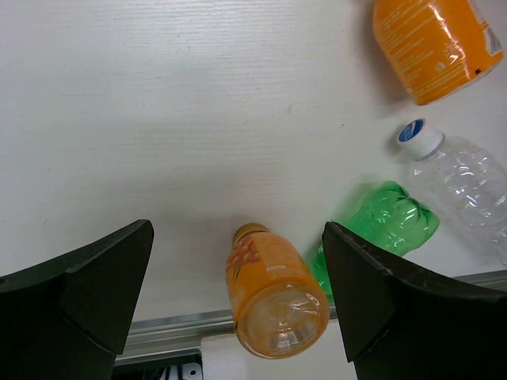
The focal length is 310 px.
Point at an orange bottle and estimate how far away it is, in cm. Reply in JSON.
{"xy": [275, 287], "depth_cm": 18.8}
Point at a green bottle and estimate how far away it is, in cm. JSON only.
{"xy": [383, 224], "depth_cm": 26.1}
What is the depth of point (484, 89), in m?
0.295
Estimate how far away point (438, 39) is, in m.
0.211
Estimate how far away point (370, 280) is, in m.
0.093
